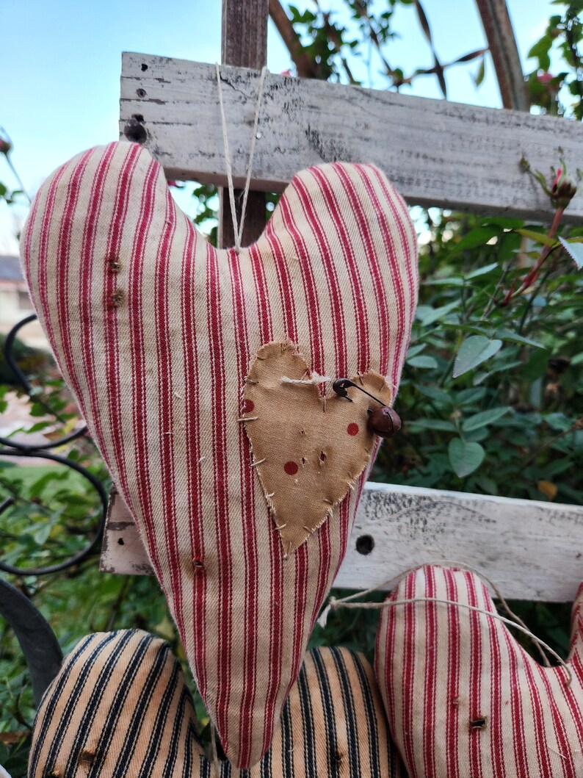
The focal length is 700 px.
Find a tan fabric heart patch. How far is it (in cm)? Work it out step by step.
Location: (305, 439)
Endpoints: (292, 343), (313, 531)
Size in the image = √((313 − 292)² + (531 − 343)²) = 189 px
Real size ≈ 6.8 cm
Depth = focal length × real size / size in the image = 700 × 6.8 / 189 = 25.2 cm
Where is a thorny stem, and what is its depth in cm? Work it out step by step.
Location: (539, 261)
Endpoints: (503, 306), (565, 206)
Size in the image = √((565 − 503)² + (306 − 206)²) = 118 px
Real size ≈ 5.4 cm
Depth = focal length × real size / size in the image = 700 × 5.4 / 118 = 32.0 cm
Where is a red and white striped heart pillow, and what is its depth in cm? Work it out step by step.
Location: (189, 385)
Endpoints: (138, 147), (255, 759)
Size in the image = √((255 − 138)² + (759 − 147)²) = 623 px
Real size ≈ 22.3 cm
Depth = focal length × real size / size in the image = 700 × 22.3 / 623 = 25.1 cm
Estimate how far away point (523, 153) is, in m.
0.33
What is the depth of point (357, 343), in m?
0.26
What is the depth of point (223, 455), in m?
0.25
